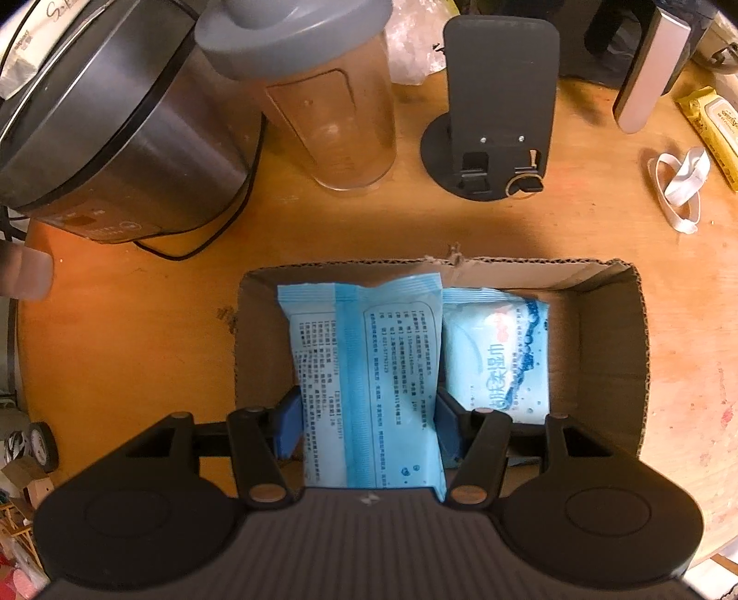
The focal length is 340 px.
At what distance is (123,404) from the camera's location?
0.274 metres

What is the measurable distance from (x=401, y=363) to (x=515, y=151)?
0.502ft

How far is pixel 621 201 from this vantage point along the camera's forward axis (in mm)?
222

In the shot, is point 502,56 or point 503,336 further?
point 503,336

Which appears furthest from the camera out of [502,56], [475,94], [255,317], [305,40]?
[255,317]

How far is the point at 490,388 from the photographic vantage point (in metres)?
0.205

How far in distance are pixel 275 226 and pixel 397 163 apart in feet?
0.362

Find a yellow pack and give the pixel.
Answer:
(711,124)

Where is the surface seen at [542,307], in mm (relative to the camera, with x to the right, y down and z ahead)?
(115, -3, 205)

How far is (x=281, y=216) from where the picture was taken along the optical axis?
264 millimetres

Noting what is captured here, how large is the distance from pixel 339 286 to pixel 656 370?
264 mm

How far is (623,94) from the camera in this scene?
6.76 inches

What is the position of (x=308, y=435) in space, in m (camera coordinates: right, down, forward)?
(-0.022, 0.047, 0.122)

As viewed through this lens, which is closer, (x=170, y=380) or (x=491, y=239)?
(x=491, y=239)

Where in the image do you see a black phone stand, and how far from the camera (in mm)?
(493, 115), 162 mm

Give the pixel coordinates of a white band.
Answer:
[678, 184]

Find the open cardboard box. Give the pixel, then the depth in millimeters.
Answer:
[613,346], 169 millimeters

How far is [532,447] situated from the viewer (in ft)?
0.268

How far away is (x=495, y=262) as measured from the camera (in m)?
0.165

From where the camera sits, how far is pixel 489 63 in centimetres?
13.4

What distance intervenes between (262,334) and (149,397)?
0.167 metres
